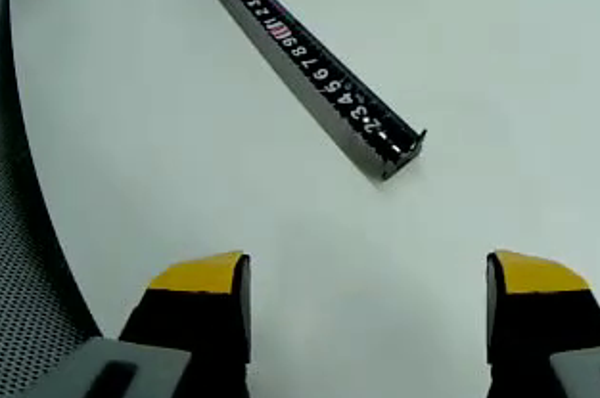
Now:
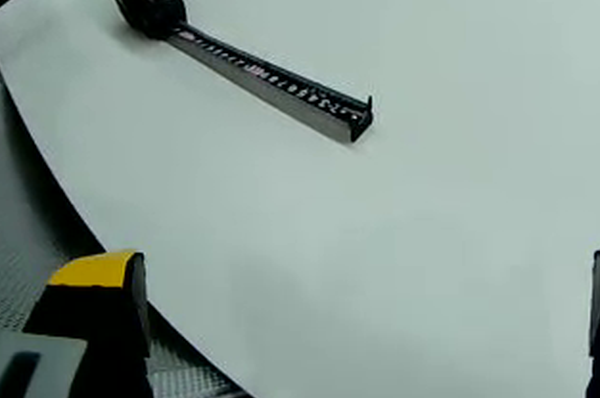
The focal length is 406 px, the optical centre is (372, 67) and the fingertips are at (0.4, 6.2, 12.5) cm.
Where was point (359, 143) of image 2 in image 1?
[392, 182]
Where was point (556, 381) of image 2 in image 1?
out of view
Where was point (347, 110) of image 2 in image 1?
[389, 134]
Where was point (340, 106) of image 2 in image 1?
[380, 124]
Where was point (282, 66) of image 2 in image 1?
[315, 34]
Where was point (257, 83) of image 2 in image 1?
[276, 51]
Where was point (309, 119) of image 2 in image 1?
[333, 128]
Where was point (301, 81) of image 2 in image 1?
[337, 66]
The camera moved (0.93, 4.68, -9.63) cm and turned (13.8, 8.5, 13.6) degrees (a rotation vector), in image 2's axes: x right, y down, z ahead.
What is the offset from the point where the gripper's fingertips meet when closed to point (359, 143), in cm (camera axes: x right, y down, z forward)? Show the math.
In image 1: (392, 182)
Lens distortion: small
Without the rotation = (392, 182) rotated by (-13.8, -8.5, -13.6) degrees = (373, 295)
Shift in y = 295 - 143 = 152 px
Pixels from centre = 295 - 67 = 228 px
Depth = (focal length * move down - pixels from centre * move ahead) / shift = (406 * 4.68 - 228 * (-9.63)) / 152 = (1900.08 - (-2195.64)) / 152 = 4095.72 / 152 = 26.9 cm
Right of the camera = (x - centre x) * depth / focal length = (359 - 372) * 26.9 / 406 = -0.9 cm
Down from the camera = (y - centre y) * depth / focal length = (143 - 67) * 26.9 / 406 = 5.0 cm
Offset = (right, down, depth) - fingertips = (-0.9, 5.0, 26.9) - (0.4, 6.2, 12.5) = (-1.3, -1.2, 14.4) cm
Would closing now pinch that exact spot? no
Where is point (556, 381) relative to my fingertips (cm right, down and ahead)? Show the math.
In image 1: out of view, so can't triangulate
Depth by eye ≈ 14.3 cm
Right of the camera ≈ 9.3 cm
Down from the camera ≈ 15.9 cm
Offset = (right, down, depth) - fingertips = (9.3, 15.9, 14.3) - (0.4, 6.2, 12.5) = (8.9, 9.7, 1.8) cm
Would closing now pinch that exact spot? no
